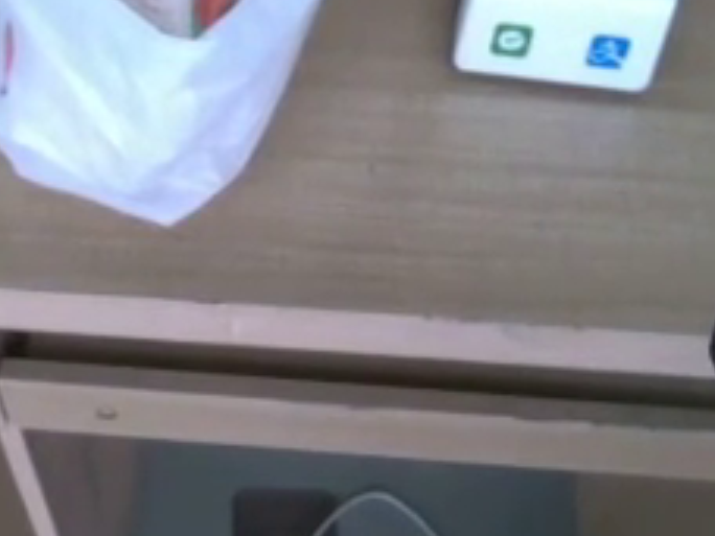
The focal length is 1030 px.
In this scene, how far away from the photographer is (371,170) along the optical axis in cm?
49.0

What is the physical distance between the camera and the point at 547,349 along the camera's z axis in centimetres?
45.3

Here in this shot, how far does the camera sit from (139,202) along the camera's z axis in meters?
0.433

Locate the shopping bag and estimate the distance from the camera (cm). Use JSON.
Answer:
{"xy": [120, 76], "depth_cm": 36.4}

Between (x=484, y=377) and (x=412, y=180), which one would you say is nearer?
(x=412, y=180)

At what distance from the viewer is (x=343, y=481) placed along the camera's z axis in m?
1.159

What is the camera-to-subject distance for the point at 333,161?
1.614ft

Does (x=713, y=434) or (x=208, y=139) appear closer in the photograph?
(x=208, y=139)

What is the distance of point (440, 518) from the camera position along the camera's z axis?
3.741 feet

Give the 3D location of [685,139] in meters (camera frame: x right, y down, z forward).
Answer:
(0.153, -0.059, 0.527)

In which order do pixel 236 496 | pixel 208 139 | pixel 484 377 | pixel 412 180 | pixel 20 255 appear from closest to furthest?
pixel 208 139
pixel 20 255
pixel 412 180
pixel 484 377
pixel 236 496

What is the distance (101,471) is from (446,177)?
1.619 ft

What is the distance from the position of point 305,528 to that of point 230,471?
0.108 metres

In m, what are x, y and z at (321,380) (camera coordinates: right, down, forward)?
(-0.020, 0.062, 0.555)

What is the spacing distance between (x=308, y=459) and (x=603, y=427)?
0.672 meters

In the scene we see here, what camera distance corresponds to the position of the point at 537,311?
447 mm

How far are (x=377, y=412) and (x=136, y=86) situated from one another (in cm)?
23.1

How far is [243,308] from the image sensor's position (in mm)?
432
